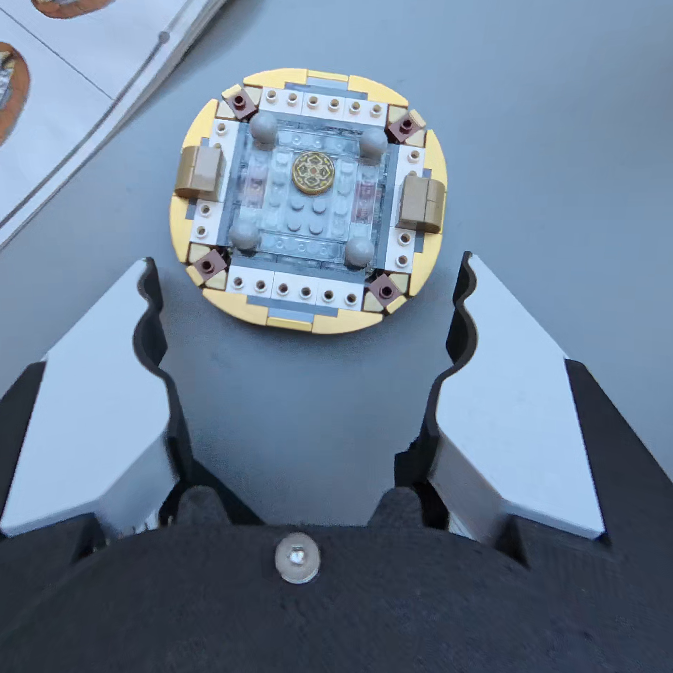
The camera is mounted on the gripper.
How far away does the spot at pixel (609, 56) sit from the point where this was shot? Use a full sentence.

The spot at pixel (609, 56) appears at a camera distance of 6.5 inches.

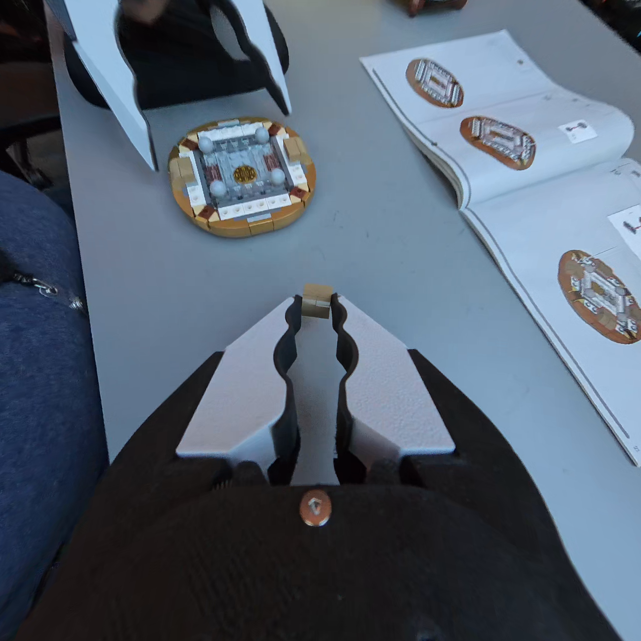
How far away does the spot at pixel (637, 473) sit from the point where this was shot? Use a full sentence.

The spot at pixel (637, 473) appears at a camera distance of 6.2 inches.

